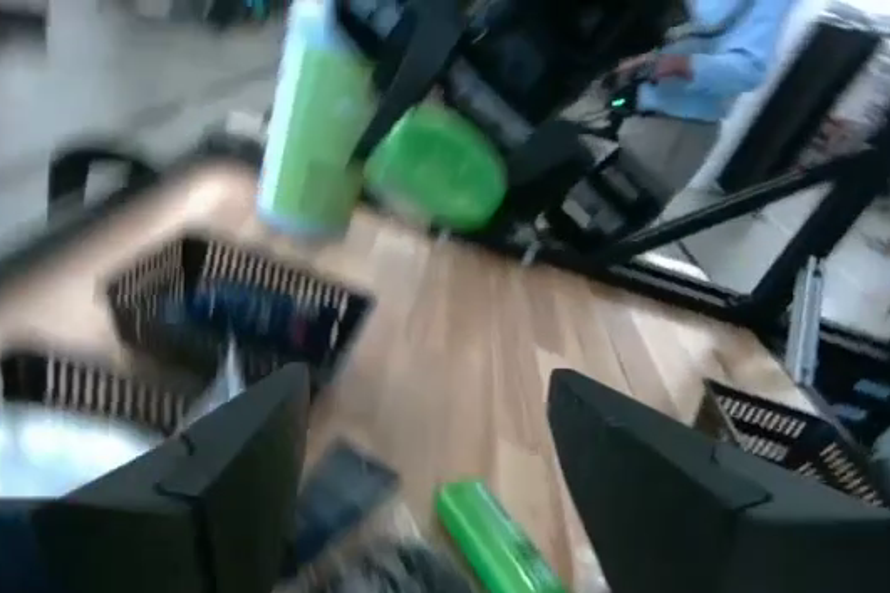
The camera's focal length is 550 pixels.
gripper-frame up/down to the tall pale-green cylinder at 322,106:
up: 2 inches
jaw alignment to the green bottle at 483,546:
right: 2 inches; down: 6 inches
remaining gripper advance to the tall pale-green cylinder at 322,106:
17 inches
